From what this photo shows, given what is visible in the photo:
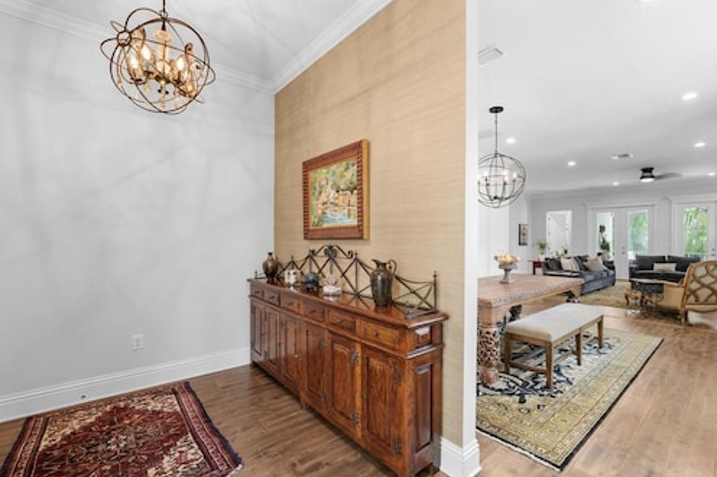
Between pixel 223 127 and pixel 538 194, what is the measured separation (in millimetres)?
11059

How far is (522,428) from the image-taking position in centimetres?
226

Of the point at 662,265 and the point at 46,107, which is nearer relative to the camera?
the point at 46,107

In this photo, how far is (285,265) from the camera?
12.4ft

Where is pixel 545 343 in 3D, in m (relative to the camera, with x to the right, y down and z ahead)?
(1.66, 0.92, 2.82)

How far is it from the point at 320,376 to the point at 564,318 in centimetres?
250

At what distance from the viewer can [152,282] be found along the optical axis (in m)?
3.40

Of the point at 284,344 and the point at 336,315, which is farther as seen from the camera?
the point at 284,344

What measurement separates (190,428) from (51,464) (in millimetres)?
712

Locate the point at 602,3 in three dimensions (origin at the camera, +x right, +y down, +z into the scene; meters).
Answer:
(1.73, -1.66, 2.25)

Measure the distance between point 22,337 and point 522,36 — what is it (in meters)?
4.62

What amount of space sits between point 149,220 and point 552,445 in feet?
12.3

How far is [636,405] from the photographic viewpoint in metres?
2.49

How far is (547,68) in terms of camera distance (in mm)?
3182

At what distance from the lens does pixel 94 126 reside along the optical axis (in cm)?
319

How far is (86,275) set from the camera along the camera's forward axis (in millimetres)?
3141

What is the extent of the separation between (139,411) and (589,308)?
4505mm

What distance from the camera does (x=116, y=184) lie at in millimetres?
3260

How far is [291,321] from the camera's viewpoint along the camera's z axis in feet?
9.48

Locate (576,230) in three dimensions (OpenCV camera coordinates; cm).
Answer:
(740, -27, 1077)

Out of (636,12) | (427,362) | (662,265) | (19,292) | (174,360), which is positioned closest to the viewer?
(427,362)

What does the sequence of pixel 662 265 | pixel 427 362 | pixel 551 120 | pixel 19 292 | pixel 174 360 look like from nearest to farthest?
pixel 427 362 < pixel 19 292 < pixel 174 360 < pixel 551 120 < pixel 662 265
